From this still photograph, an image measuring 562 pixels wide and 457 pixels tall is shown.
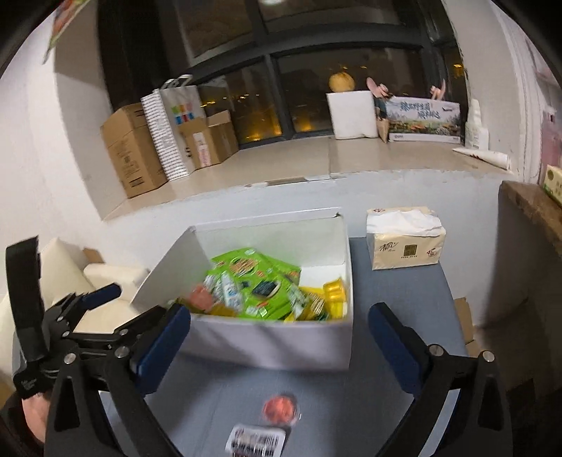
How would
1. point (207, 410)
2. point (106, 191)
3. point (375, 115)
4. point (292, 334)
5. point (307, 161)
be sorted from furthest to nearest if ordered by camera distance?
1. point (106, 191)
2. point (375, 115)
3. point (307, 161)
4. point (207, 410)
5. point (292, 334)

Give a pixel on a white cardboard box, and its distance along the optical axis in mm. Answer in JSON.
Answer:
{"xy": [274, 344], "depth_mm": 203}

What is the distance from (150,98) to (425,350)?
96.9 centimetres

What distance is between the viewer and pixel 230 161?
77.5 cm

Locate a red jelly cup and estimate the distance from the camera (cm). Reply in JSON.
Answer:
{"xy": [281, 410], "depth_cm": 19.3}

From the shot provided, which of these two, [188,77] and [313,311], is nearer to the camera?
[313,311]

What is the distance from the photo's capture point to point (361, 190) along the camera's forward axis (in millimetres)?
426

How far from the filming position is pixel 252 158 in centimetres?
72.6

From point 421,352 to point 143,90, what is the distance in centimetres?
140.3

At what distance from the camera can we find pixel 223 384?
247 mm

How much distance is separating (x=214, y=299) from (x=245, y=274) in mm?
75

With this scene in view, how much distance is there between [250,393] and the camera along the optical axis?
23.1cm

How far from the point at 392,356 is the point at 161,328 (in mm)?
102

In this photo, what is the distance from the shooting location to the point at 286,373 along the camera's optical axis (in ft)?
0.81

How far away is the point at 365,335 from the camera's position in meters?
0.26

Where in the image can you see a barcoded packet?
(256,439)

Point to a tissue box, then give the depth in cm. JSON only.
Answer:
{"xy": [404, 239], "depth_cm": 30.1}

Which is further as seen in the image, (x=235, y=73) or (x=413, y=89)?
(x=235, y=73)

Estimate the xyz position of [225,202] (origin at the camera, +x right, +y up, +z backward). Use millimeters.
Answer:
(-127, 101, -519)

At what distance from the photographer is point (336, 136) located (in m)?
0.70

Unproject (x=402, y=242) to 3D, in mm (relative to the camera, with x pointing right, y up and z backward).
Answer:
(200, 2, -304)
